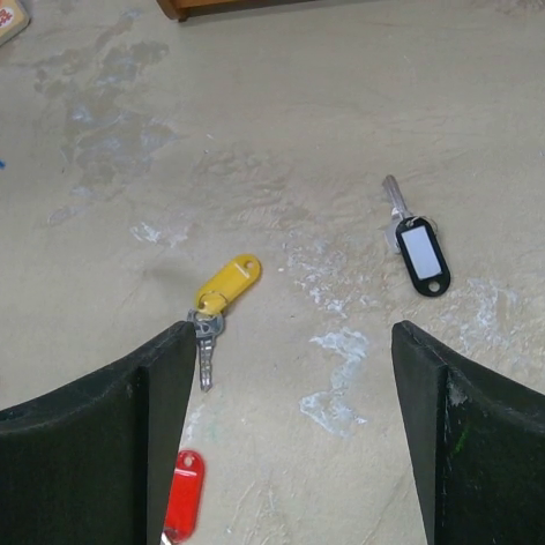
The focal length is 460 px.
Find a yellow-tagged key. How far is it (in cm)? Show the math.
Location: (233, 280)
Opposite edges: (199, 311), (256, 258)
Size in the image = √((256 − 199)² + (311 − 258)²) = 78 px
Real size ≈ 4.9 cm
Depth = focal length × real size / size in the image = 460 × 4.9 / 78 = 28.9 cm
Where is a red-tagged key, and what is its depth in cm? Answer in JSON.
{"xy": [181, 514], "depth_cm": 25.3}
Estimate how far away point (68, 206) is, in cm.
34.2
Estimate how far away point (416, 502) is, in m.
0.23
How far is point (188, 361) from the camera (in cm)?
14.1
